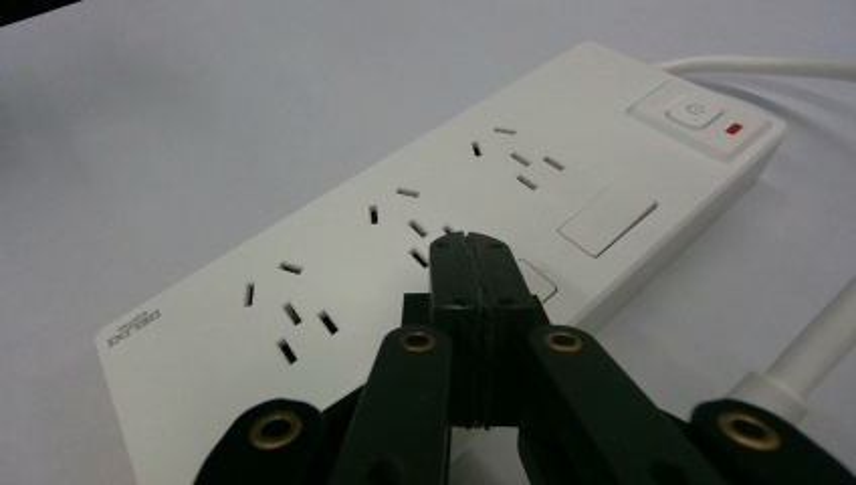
- Distance (the switch at <618, 207>, the white power strip at <592, 166>): 2 cm
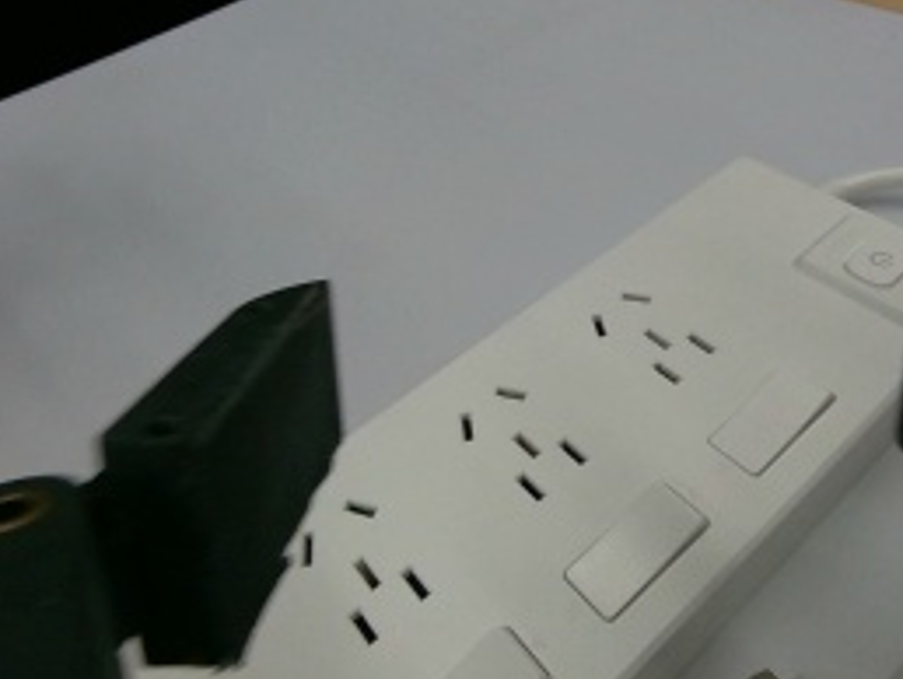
- Distance (the white power strip at <565, 505>, the power switch at <638, 547>): 2 cm
